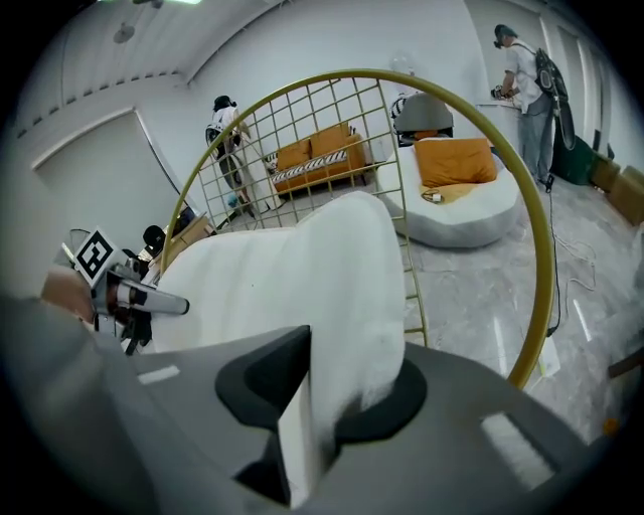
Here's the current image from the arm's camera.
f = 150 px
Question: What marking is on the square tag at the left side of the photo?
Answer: A black and white block pattern

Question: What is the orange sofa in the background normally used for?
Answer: Sitting on

Question: I need to know: is pixel (193, 220) nearer the camera than the white round lounger at pixel (463, 221) is?
Answer: No

Question: I want to know how far pixel (351, 140) is from the camera. Answer in a sentence.
Answer: From where the picture was taken, pixel (351, 140) is about 4.1 ft away.

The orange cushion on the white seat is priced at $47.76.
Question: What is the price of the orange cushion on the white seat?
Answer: The orange cushion is priced at $47.76.

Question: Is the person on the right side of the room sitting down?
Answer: No, the person on the right is standing.

Question: Tell me the distance between the camera and pixel (417, 261). Answer in a sentence.
Answer: Relative to the camera, pixel (417, 261) sits at a depth of 2.3 ft.

